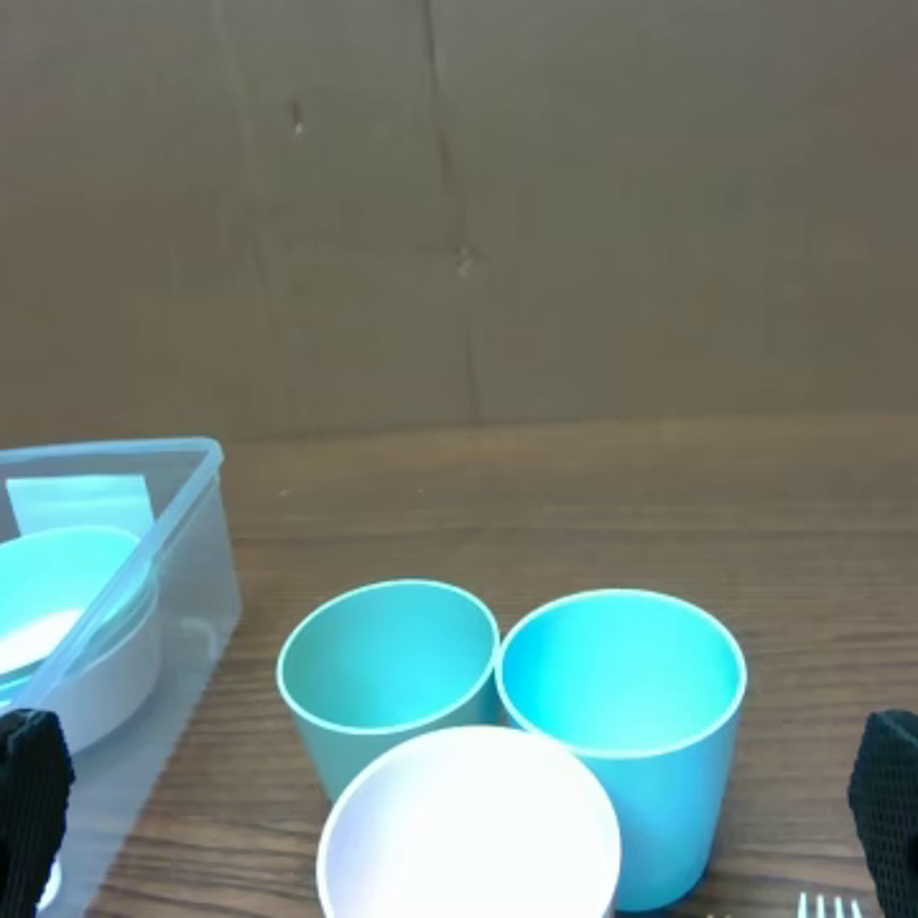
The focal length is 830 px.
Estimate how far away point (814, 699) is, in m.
0.34
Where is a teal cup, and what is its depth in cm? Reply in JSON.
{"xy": [623, 674], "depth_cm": 29.4}
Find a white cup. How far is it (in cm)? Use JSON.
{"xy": [470, 830], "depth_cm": 21.4}
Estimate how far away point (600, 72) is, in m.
0.51
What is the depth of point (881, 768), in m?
0.09
